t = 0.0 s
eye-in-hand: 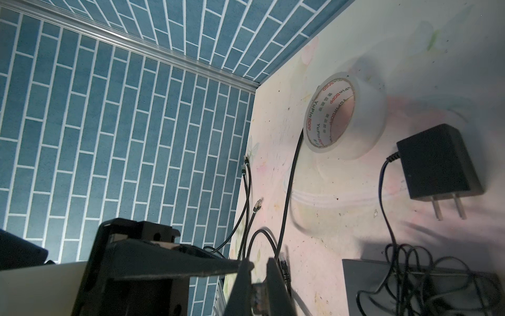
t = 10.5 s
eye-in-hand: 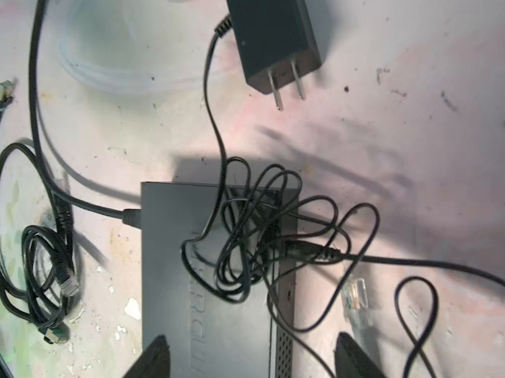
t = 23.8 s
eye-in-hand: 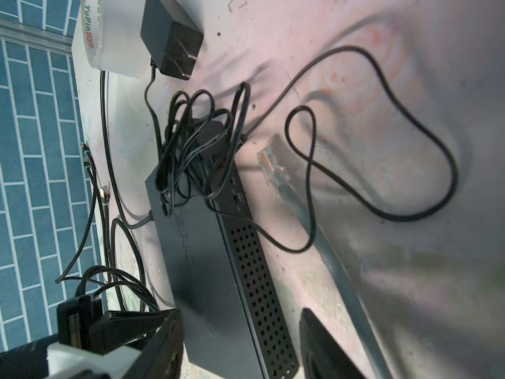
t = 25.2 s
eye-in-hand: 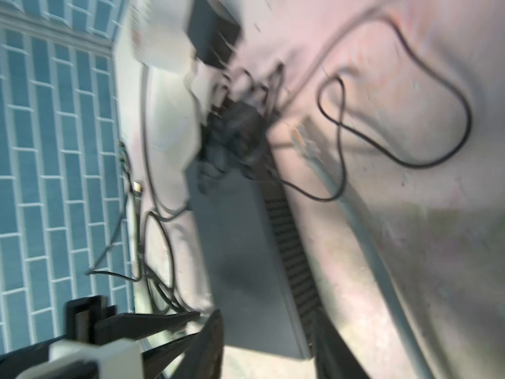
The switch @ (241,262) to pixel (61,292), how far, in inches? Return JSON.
{"answer_in": 26.7}
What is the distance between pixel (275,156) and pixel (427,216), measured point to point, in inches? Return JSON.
{"answer_in": 3.7}
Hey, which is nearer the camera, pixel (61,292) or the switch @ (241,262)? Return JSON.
{"answer": "switch @ (241,262)"}
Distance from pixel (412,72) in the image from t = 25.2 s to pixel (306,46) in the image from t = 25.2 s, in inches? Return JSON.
{"answer_in": 2.5}
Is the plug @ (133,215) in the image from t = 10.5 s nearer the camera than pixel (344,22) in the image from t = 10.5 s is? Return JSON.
{"answer": false}
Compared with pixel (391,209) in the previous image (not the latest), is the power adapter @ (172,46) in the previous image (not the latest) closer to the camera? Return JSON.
{"answer": false}
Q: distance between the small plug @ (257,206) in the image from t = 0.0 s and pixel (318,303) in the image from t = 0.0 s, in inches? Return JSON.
{"answer_in": 9.6}
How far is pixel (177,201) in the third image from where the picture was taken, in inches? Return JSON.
{"answer_in": 6.0}
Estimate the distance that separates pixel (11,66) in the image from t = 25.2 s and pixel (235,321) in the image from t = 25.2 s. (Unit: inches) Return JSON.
{"answer_in": 29.7}
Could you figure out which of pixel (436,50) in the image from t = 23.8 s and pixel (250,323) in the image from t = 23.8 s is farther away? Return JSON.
{"answer": "pixel (250,323) in the image from t = 23.8 s"}
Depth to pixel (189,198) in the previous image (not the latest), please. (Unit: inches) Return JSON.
{"answer_in": 5.6}
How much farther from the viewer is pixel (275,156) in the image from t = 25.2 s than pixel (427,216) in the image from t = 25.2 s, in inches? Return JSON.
{"answer_in": 2.7}
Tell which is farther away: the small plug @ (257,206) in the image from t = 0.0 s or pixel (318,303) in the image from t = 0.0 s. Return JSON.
{"answer": "small plug @ (257,206) in the image from t = 0.0 s"}
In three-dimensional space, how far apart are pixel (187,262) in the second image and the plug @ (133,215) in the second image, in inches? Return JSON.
{"answer_in": 2.6}
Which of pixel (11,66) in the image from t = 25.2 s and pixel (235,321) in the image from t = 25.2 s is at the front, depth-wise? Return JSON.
{"answer": "pixel (235,321) in the image from t = 25.2 s"}
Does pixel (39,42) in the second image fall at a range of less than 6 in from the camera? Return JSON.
{"answer": false}
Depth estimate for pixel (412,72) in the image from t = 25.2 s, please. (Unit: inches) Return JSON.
{"answer_in": 3.5}
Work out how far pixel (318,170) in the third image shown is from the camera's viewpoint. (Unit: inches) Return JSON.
{"answer_in": 4.3}
